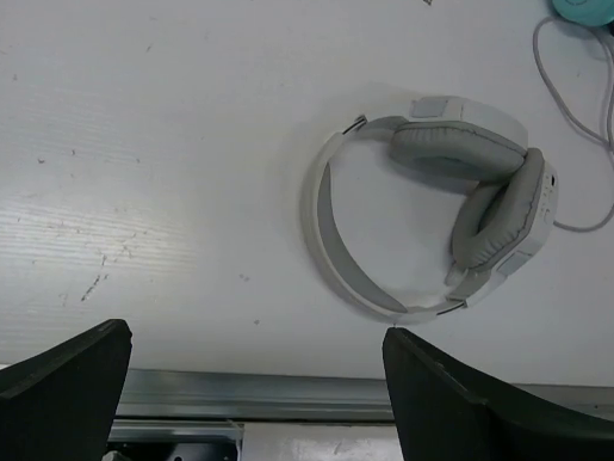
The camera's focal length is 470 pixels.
Input: which way must the headphones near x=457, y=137 travel sideways to end up centred in the photo?
Output: left
Input: is the robot's hand on the left or right of the earcup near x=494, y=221 in this shot?
Output: left
Input: If the robot picked up the headphones, which way would it have to carry it in the image to reach the earcup, down or up?
Output: down
